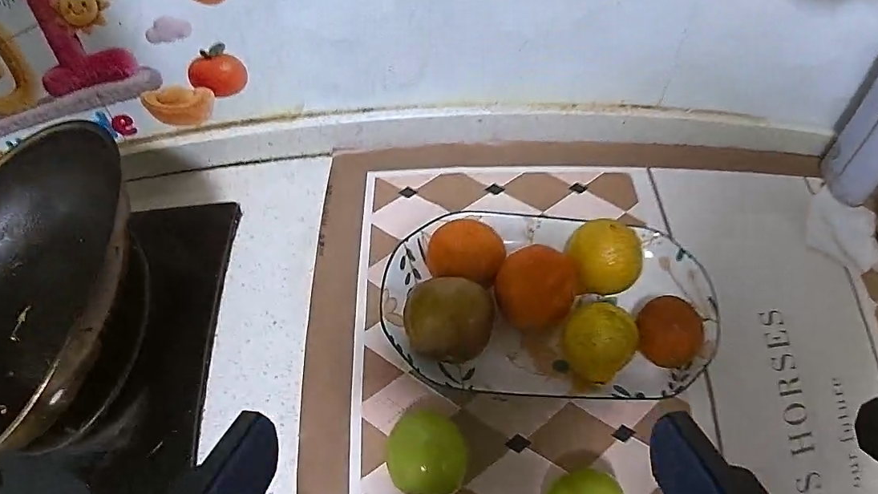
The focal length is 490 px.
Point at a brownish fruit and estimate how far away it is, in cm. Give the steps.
Location: (449, 317)
Edge pixels: (404, 311), (493, 327)
Size in the image = √((493 - 404)² + (327 - 311)²) = 90 px
Physical size ≈ 6.3 cm
Depth = focal length · physical size / size in the image = 490 · 6.3 / 90 = 34.3 cm
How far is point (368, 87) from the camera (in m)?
0.446
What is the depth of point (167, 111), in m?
0.436
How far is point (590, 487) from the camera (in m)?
0.287
